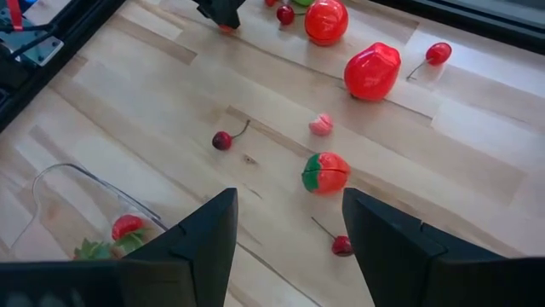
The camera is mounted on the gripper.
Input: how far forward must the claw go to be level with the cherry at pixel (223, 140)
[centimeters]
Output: 21.5
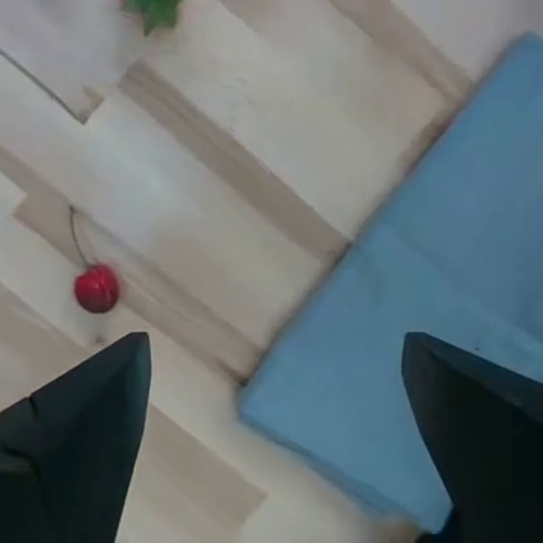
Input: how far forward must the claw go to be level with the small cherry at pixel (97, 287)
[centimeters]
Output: 11.9
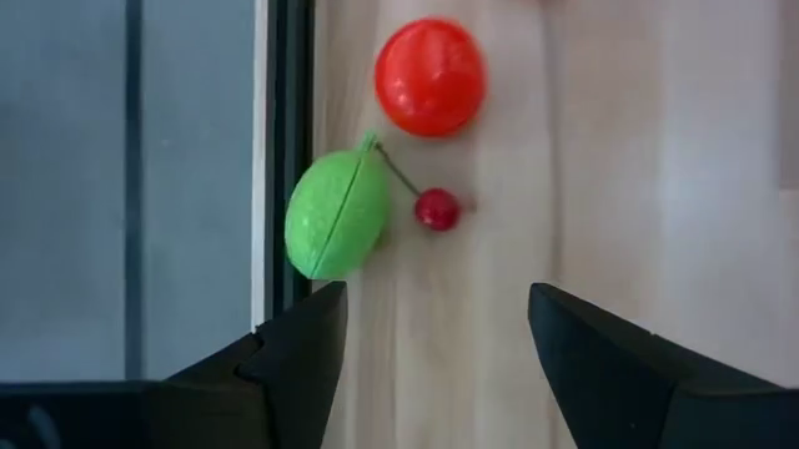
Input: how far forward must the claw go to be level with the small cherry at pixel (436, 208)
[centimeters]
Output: 9.8
